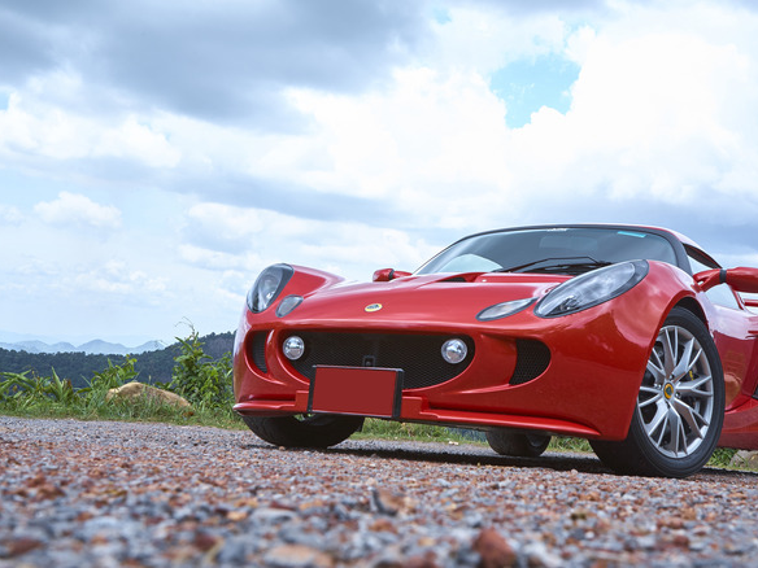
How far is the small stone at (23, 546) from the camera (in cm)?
138.0
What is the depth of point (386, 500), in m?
1.987
